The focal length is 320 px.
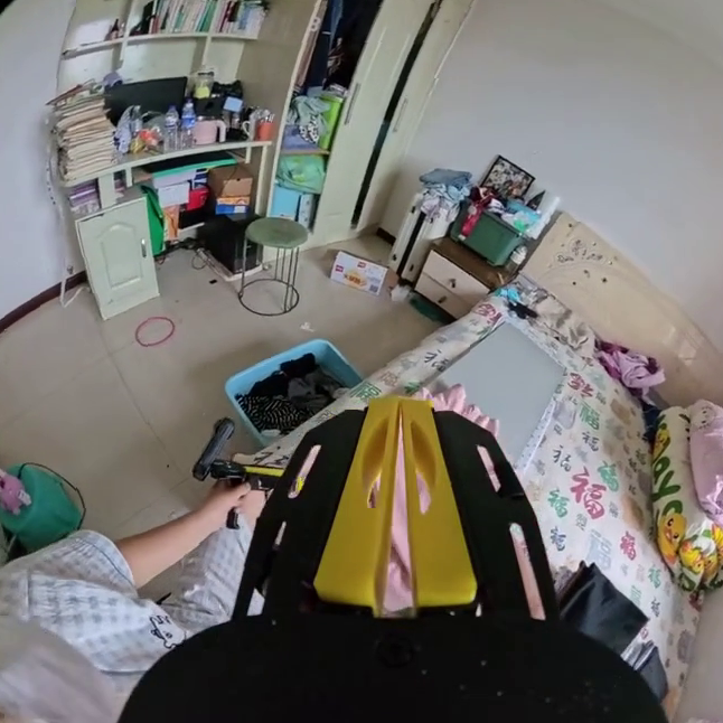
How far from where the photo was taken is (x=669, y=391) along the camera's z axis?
86.22 inches

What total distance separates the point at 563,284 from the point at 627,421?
146.2cm

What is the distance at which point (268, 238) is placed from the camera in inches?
92.14

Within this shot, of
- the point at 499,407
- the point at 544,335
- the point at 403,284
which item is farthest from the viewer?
the point at 403,284

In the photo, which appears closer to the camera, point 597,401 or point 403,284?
point 597,401

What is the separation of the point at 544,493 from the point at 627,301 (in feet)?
7.345

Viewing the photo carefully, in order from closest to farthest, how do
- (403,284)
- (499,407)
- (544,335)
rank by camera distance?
1. (499,407)
2. (544,335)
3. (403,284)

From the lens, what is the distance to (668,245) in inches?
75.77

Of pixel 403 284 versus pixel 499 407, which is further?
pixel 403 284

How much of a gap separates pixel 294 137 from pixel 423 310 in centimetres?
206.7

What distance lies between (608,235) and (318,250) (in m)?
2.989

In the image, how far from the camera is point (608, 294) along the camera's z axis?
2.446m

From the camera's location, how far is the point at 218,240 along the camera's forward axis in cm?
292.8

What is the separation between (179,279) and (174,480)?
197.3 cm

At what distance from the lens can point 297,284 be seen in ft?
10.040

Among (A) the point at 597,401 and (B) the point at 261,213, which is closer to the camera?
(A) the point at 597,401

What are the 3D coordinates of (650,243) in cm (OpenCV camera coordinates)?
(251.9, -120.3, 204.7)

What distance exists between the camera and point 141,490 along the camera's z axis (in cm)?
155.7

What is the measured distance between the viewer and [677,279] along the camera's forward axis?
76.88 inches

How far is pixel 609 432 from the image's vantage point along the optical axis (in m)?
1.787

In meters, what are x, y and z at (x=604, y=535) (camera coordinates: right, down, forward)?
(1.307, 0.901, 1.219)

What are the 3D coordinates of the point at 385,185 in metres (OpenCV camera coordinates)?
(0.234, -2.121, 3.585)

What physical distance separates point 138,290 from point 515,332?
309.6 centimetres
